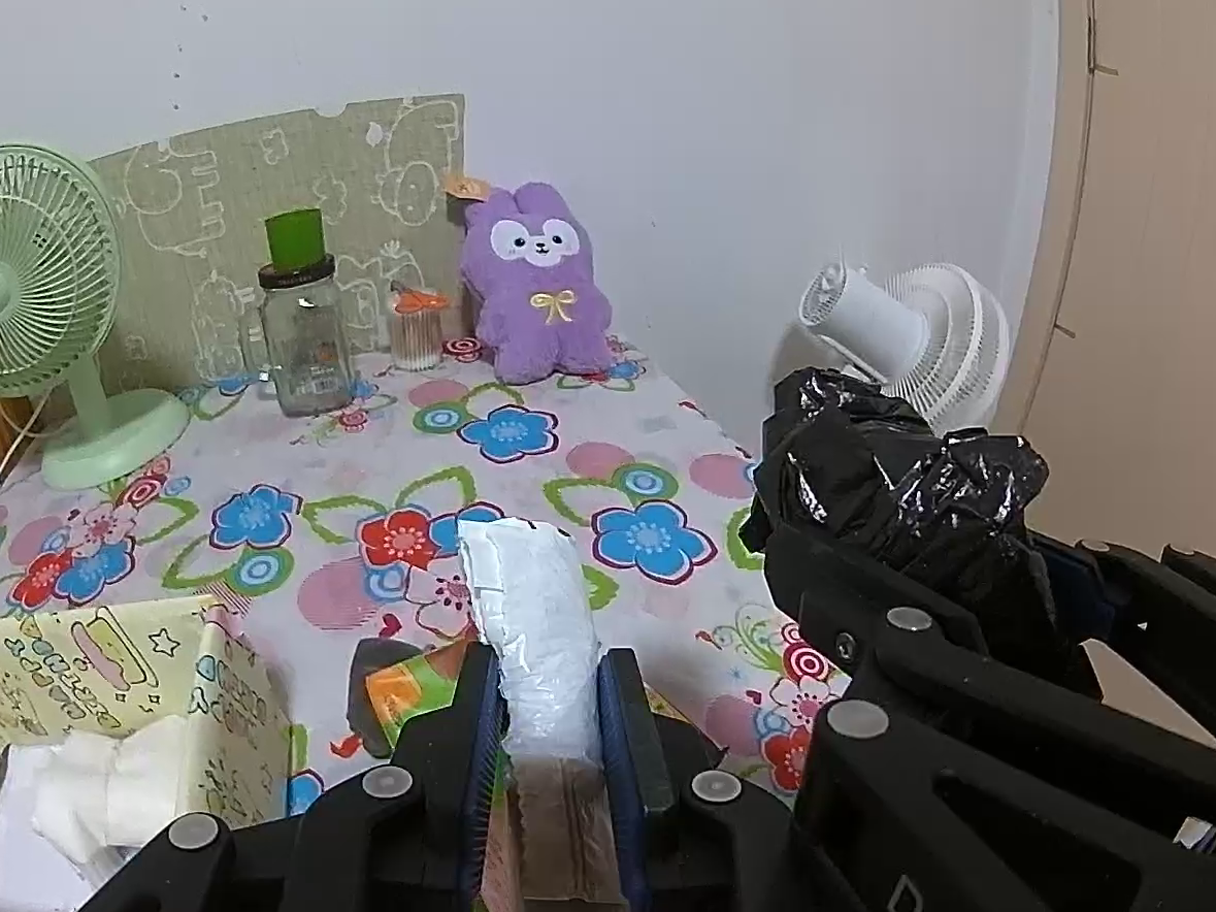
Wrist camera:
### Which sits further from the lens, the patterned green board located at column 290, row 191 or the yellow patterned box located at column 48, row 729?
It would be the patterned green board.

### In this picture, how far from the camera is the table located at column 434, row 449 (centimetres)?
Maybe 51.5 centimetres.

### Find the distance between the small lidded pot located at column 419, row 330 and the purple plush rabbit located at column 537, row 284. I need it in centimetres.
13.1 centimetres or so.

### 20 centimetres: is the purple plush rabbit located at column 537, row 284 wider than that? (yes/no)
No.

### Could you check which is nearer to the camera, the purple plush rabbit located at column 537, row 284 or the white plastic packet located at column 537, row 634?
It looks like the white plastic packet is nearer.

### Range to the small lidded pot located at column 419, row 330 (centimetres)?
Somewhere near 62.3 centimetres.

